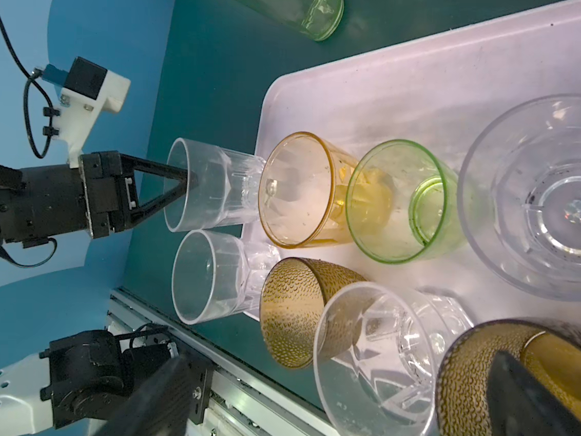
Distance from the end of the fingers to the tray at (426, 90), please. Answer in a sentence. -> The straight-line distance between the gripper tips and the tray is 25.7 cm.
